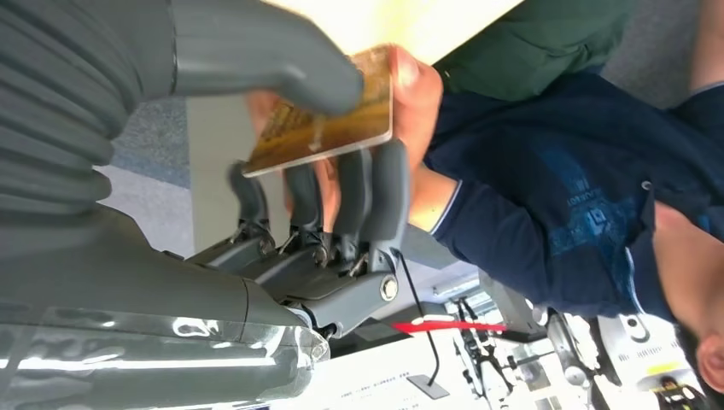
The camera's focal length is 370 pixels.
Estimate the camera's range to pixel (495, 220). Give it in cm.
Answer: 42.4 cm
